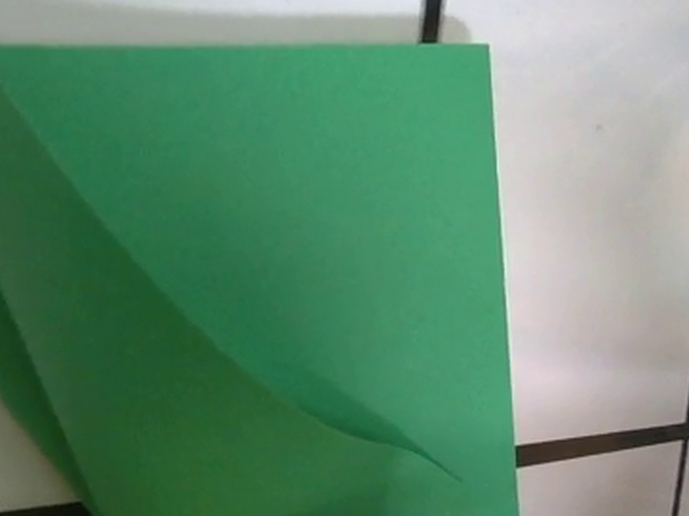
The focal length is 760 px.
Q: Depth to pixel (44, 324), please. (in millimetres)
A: 69 mm.
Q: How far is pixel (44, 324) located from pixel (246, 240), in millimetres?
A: 23 mm.
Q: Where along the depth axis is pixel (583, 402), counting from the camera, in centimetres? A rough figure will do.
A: 14 cm.
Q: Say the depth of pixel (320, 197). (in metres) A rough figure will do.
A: 0.09 m.
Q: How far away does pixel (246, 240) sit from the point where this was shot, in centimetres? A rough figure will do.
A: 8 cm.
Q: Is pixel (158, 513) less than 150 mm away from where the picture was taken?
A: Yes.
